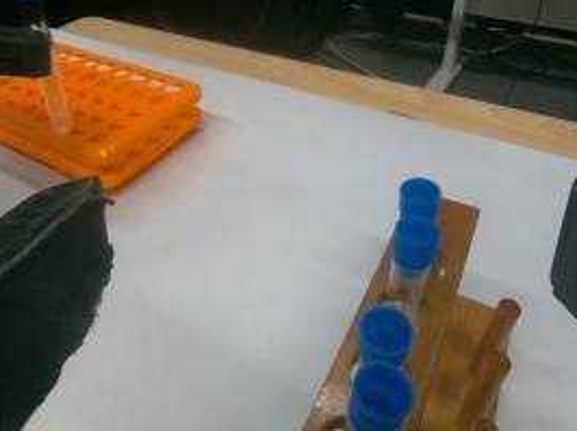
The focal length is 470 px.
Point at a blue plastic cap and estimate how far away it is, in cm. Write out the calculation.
Pixel: (417, 232)
Edges: (414, 274), (419, 218)
Apparent size = √((419 - 414)² + (274 - 218)²) = 56 px
Actual size ≈ 2.1 cm
Distance from the camera = focal length × actual size / apparent size = 470 × 2.1 / 56 = 17.6 cm
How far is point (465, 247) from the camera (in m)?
0.22
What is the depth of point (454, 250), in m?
0.22
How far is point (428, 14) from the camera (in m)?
2.16
